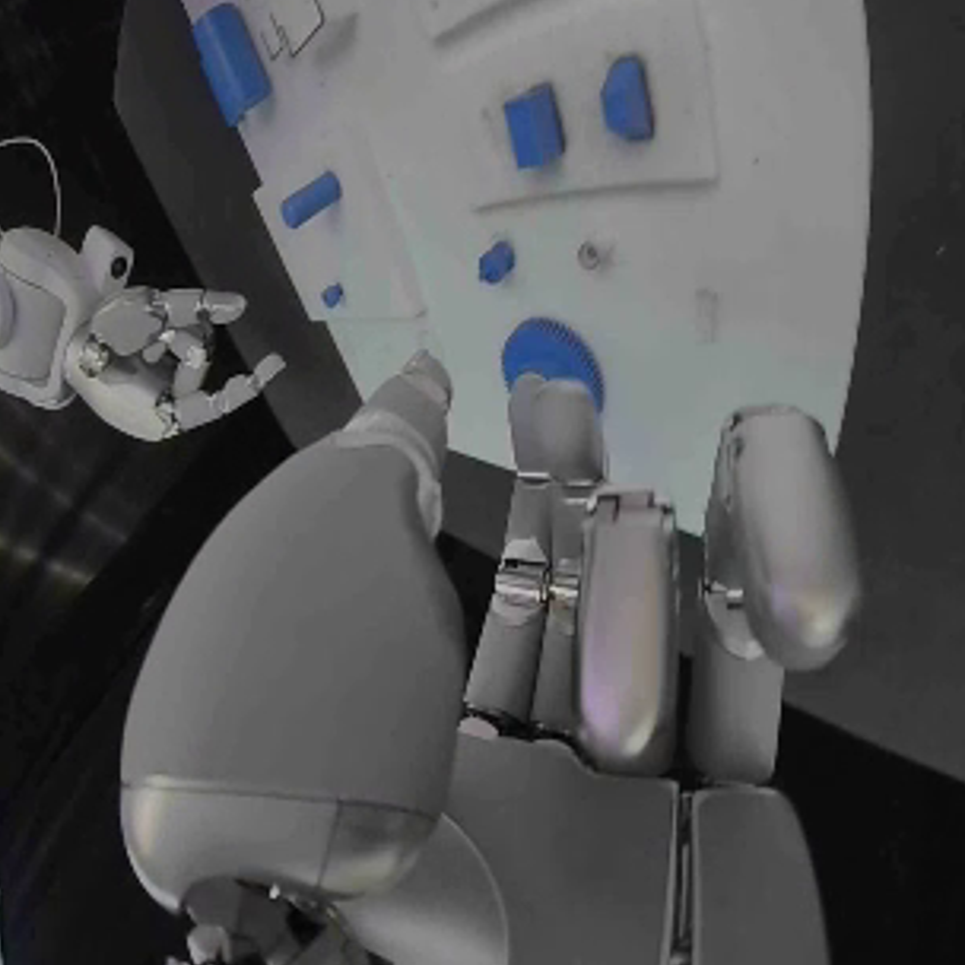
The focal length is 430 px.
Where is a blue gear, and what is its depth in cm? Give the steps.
Location: (544, 347)
Endpoints: (507, 346), (602, 372)
Size in the image = √((602 - 507)² + (372 - 346)²) = 98 px
True size ≈ 4.9 cm
Depth = focal length × true size / size in the image = 430 × 4.9 / 98 = 21.5 cm
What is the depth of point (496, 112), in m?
0.147
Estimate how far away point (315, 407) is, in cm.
51.7
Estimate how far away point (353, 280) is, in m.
0.277
